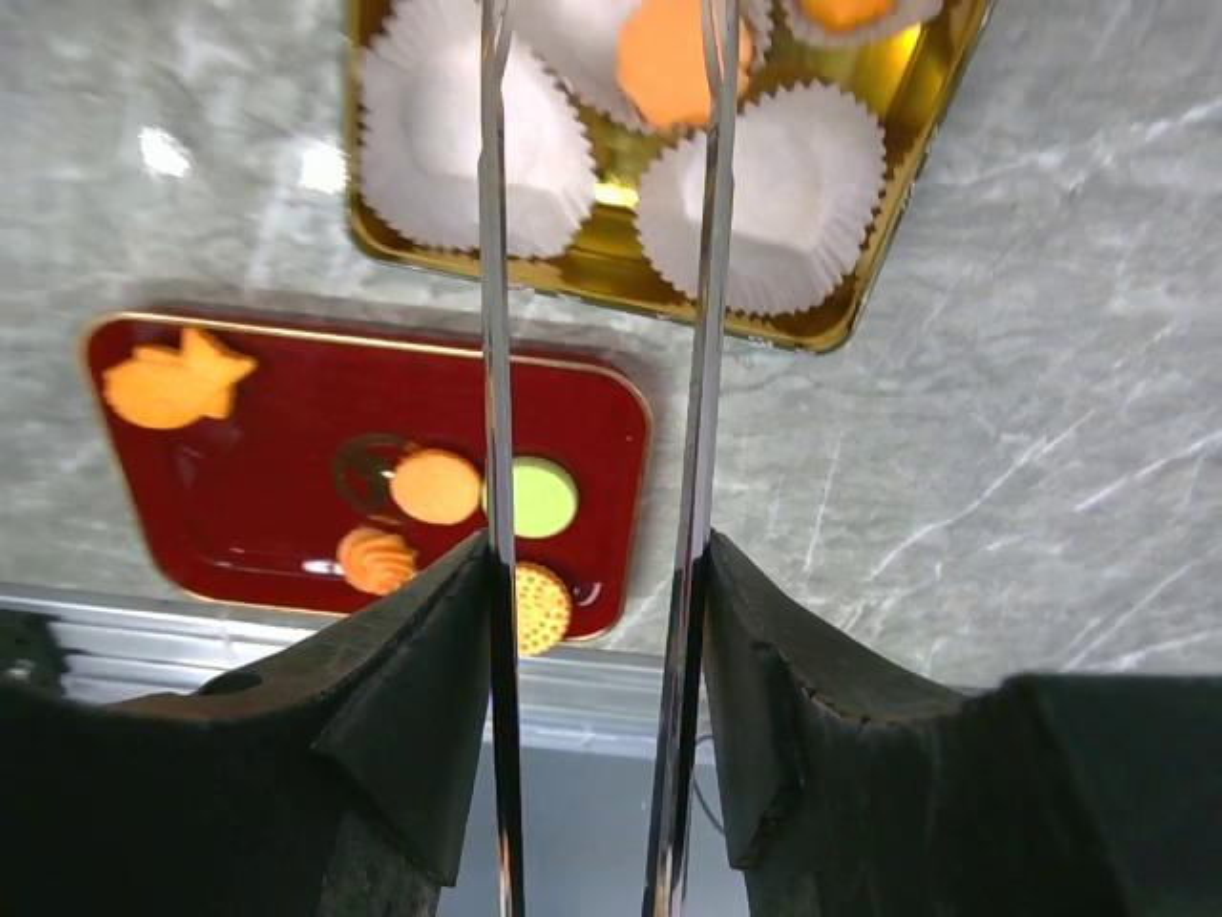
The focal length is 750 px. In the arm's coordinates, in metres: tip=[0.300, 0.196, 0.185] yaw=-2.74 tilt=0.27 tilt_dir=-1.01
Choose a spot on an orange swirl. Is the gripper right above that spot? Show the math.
Orange swirl: at (375, 558)
Where the gripper would land: (629, 296)
Offset right in the image ≈ -0.129 m
Offset up in the image ≈ -0.158 m
Image right, in the arm's axes = (cos(yaw), sin(yaw)) = (cos(-2.74), sin(-2.74)) = (-0.920, -0.391)
Image up, in the arm's axes = (-sin(yaw), cos(yaw)) = (0.391, -0.920)
Move = offset right × image right + offset up × image up = -0.129 × (-0.920, -0.391) + (-0.158) × (0.391, -0.920) = (0.057, 0.196) m
Target = tip + move = (0.300, 0.196) + (0.057, 0.196) = (0.357, 0.392) m
Length of the move = √(0.057² + 0.196²) = 0.204 m
Lined up (within 0.02 m)? 0.204 ≥ 0.02, so no
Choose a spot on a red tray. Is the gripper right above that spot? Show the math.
Red tray: at (249, 497)
Where the gripper would land: (629, 296)
Offset right in the image ≈ -0.191 m
Offset up in the image ≈ -0.130 m
Image right, in the arm's axes = (cos(yaw), sin(yaw)) = (cos(-2.74), sin(-2.74)) = (-0.920, -0.391)
Image up, in the arm's axes = (-sin(yaw), cos(yaw)) = (0.391, -0.920)
Move = offset right × image right + offset up × image up = -0.191 × (-0.920, -0.391) + (-0.130) × (0.391, -0.920) = (0.125, 0.194) m
Target = tip + move = (0.300, 0.196) + (0.125, 0.194) = (0.425, 0.390) m
Length of the move = √(0.125² + 0.194²) = 0.231 m
Lined up (within 0.02 m)? 0.231 ≥ 0.02, so no
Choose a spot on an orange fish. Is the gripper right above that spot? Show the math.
Orange fish: at (163, 386)
Where the gripper would land: (629, 296)
Offset right in the image ≈ -0.198 m
Offset up in the image ≈ -0.056 m
Image right, in the arm's axes = (cos(yaw), sin(yaw)) = (cos(-2.74), sin(-2.74)) = (-0.920, -0.391)
Image up, in the arm's axes = (-sin(yaw), cos(yaw)) = (0.391, -0.920)
Move = offset right × image right + offset up × image up = -0.198 × (-0.920, -0.391) + (-0.056) × (0.391, -0.920) = (0.160, 0.129) m
Target = tip + move = (0.300, 0.196) + (0.160, 0.129) = (0.460, 0.325) m
Length of the move = √(0.160² + 0.129²) = 0.206 m
Lined up (within 0.02 m)? 0.206 ≥ 0.02, so no
